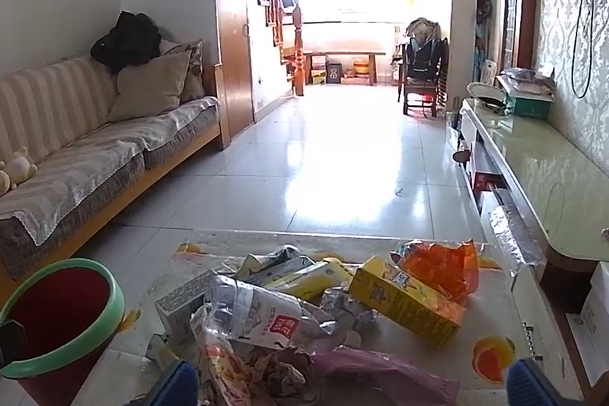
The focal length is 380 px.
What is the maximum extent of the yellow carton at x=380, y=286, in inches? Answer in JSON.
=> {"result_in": 5.0}
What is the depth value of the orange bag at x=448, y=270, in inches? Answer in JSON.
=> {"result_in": 18.9}
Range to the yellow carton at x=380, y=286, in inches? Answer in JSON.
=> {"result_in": 16.2}
